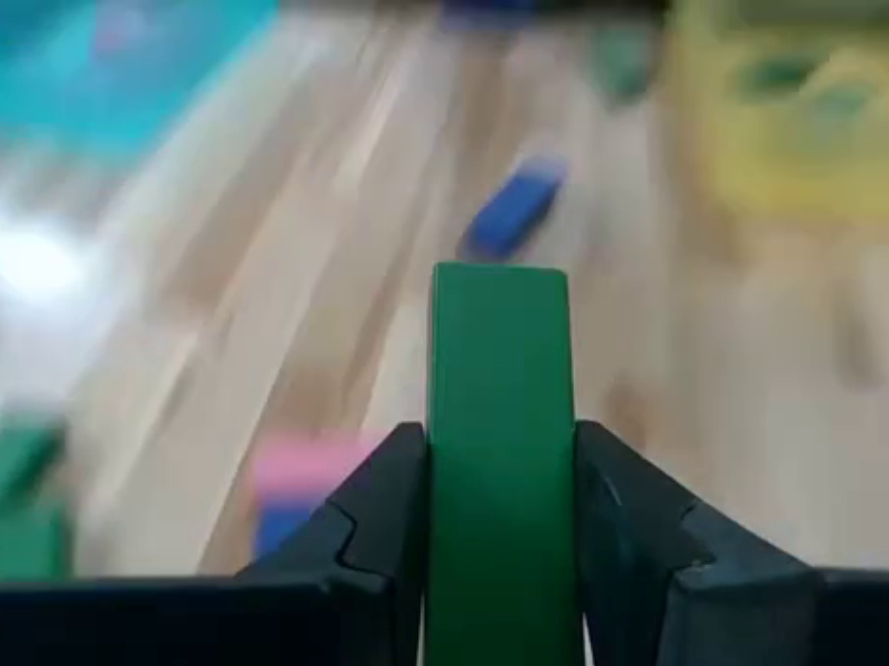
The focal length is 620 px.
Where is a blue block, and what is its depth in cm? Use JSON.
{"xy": [511, 217], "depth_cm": 32.4}
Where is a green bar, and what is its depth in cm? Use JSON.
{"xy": [25, 555], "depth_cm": 20.8}
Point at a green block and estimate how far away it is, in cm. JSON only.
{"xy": [501, 621], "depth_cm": 8.9}
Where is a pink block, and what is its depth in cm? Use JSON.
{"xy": [303, 467], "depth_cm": 23.0}
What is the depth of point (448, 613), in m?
0.089
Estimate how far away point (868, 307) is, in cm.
29.9
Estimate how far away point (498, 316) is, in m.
0.107
